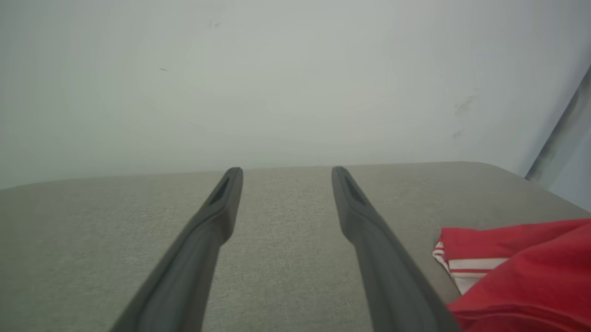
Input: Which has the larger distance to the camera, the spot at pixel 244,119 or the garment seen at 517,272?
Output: spot at pixel 244,119
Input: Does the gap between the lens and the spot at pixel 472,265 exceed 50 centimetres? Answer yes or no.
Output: No.
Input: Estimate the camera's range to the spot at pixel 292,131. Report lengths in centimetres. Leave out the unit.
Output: 59.2
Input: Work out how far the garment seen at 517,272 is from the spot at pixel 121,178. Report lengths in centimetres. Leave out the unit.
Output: 52.9
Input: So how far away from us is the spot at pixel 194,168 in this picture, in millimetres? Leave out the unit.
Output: 574
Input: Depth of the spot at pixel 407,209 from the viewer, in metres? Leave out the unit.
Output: 0.346
